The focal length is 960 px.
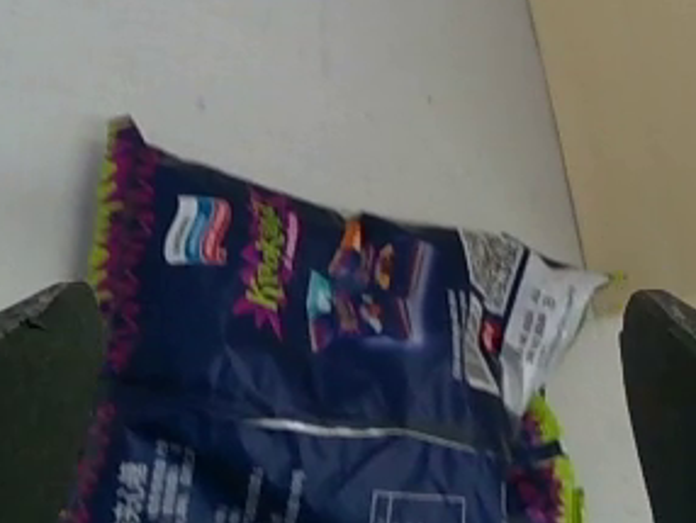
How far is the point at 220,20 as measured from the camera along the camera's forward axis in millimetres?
413

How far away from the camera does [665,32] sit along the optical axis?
413 mm

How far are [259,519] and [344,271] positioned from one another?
9.4cm

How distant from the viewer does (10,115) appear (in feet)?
1.201

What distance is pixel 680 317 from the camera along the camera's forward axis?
124mm

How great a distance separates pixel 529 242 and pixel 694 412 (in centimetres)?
34.6

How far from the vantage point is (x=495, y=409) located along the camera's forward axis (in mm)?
354

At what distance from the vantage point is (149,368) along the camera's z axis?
0.318 metres

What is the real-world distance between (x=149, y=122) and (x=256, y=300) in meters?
0.102

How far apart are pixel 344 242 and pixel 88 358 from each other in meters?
0.221

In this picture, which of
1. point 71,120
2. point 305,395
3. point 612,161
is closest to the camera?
point 305,395

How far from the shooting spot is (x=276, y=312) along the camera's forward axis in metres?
0.337

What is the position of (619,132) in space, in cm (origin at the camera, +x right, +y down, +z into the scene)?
(12.8, -6.1, 44.4)

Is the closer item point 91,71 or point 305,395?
point 305,395

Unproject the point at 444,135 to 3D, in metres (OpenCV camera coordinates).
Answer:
(0.046, -0.060, 0.449)

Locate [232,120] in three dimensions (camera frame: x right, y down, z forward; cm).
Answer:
(-4.9, -6.0, 40.5)

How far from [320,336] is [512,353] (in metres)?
0.086

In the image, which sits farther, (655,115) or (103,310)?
(655,115)

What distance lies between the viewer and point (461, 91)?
459 millimetres

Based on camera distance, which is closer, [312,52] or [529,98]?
[312,52]

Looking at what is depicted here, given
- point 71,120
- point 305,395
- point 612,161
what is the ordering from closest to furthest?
point 305,395 < point 71,120 < point 612,161

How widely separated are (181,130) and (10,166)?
0.069 m

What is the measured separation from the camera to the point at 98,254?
0.345 meters
